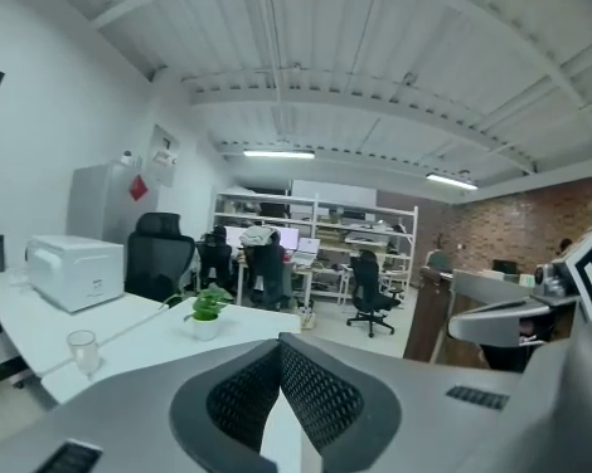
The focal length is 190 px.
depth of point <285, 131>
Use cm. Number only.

300.5

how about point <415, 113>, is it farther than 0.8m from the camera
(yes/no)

Yes

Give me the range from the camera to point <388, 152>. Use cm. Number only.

326.0

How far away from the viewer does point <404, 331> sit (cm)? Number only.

234.6

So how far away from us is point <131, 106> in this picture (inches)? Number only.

46.7

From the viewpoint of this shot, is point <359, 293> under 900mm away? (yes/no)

No

